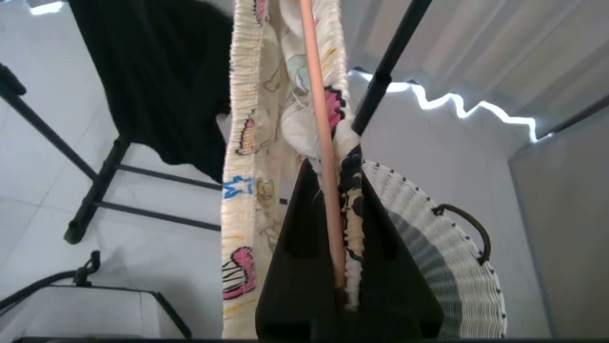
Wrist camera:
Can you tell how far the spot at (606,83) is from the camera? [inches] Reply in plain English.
In camera coordinates, the spot at (606,83) has a depth of 49.1 in.

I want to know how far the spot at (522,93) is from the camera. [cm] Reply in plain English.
Seen from the camera, the spot at (522,93) lies at a depth of 139.6 cm.

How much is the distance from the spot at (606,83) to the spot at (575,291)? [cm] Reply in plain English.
The spot at (606,83) and the spot at (575,291) sit about 86.5 cm from each other.

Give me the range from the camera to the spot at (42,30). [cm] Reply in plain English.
The spot at (42,30) appears at a camera distance of 129.9 cm.

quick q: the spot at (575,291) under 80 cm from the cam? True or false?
false

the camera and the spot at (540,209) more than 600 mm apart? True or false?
true

